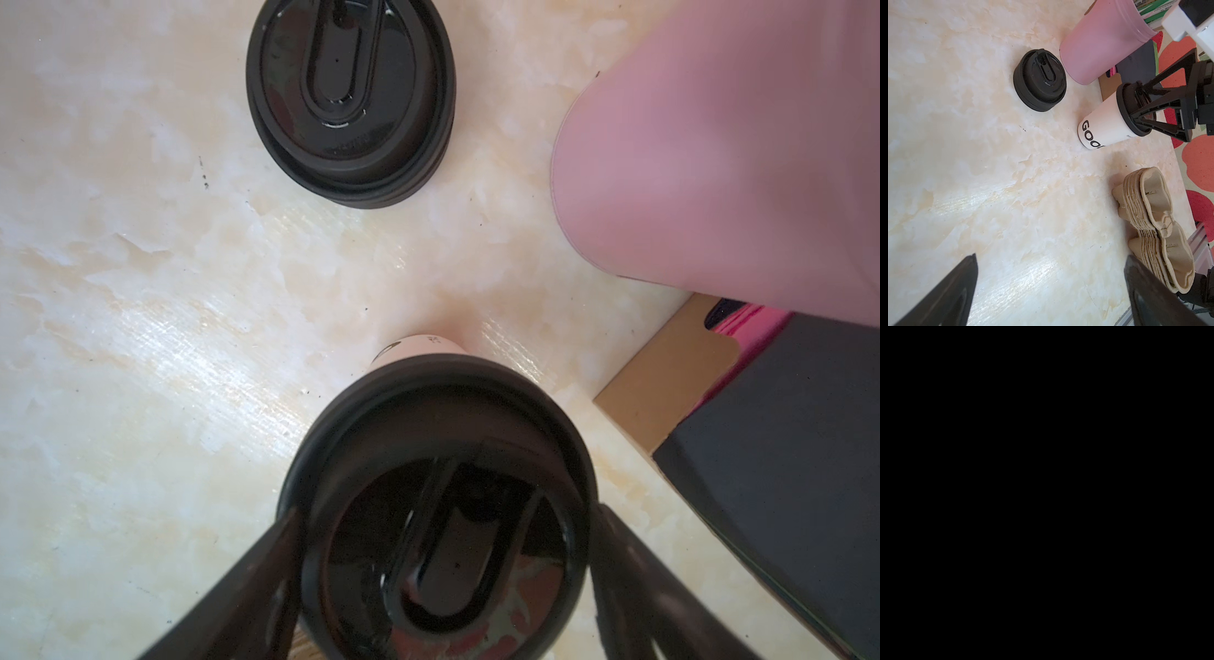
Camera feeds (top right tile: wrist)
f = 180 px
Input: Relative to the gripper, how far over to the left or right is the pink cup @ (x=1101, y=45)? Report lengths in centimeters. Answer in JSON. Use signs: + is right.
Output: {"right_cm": 9.7}
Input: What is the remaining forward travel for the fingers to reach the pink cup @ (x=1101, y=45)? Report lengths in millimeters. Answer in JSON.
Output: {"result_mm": 316}
